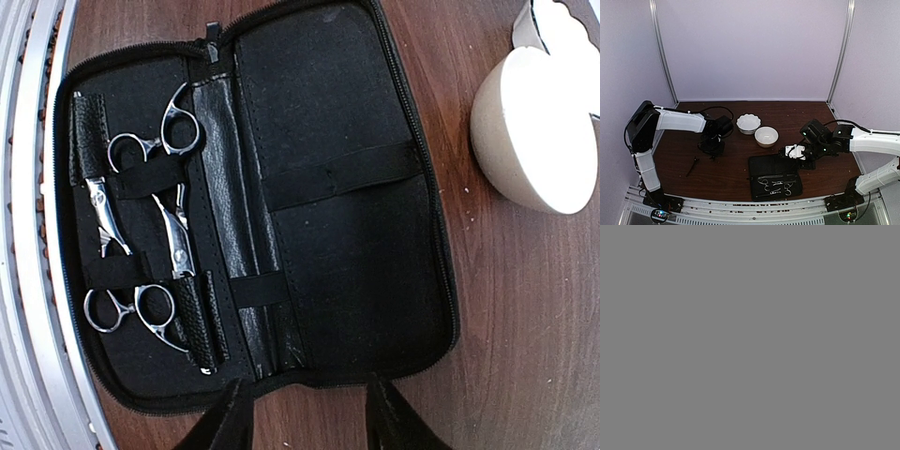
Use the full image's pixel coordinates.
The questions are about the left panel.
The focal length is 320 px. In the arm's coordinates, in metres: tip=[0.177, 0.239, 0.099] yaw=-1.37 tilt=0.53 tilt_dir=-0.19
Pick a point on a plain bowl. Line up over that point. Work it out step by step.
Plain bowl: pixel (540, 131)
Where the gripper would land: (278, 330)
Offset right in the image ≈ 0.150 m
Offset up in the image ≈ 0.110 m
Image right, in the arm's axes = (cos(yaw), sin(yaw)) = (cos(-1.37), sin(-1.37)) = (0.199, -0.980)
Image up, in the arm's axes = (-sin(yaw), cos(yaw)) = (0.980, 0.199)
Move = offset right * image right + offset up * image up = 0.150 * (0.199, -0.980) + 0.110 * (0.980, 0.199) = (0.138, -0.125) m
Goal = tip + move = (0.177, 0.239) + (0.138, -0.125) = (0.315, 0.114) m
Length of the move = sqrt(0.138^2 + (-0.125)^2) = 0.186 m
Lined up already (within 0.02 m)? 0.186 >= 0.02, so no
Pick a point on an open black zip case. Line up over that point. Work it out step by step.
Open black zip case: pixel (338, 188)
Where the gripper would land: (278, 330)
Offset right in the image ≈ 0.029 m
Offset up in the image ≈ 0.077 m
Image right, in the arm's axes = (cos(yaw), sin(yaw)) = (cos(-1.37), sin(-1.37)) = (0.199, -0.980)
Image up, in the arm's axes = (-sin(yaw), cos(yaw)) = (0.980, 0.199)
Move = offset right * image right + offset up * image up = 0.029 * (0.199, -0.980) + 0.077 * (0.980, 0.199) = (0.081, -0.013) m
Goal = tip + move = (0.177, 0.239) + (0.081, -0.013) = (0.258, 0.226) m
Length of the move = sqrt(0.081^2 + (-0.013)^2) = 0.082 m
Lined up already (within 0.02 m)? 0.082 >= 0.02, so no
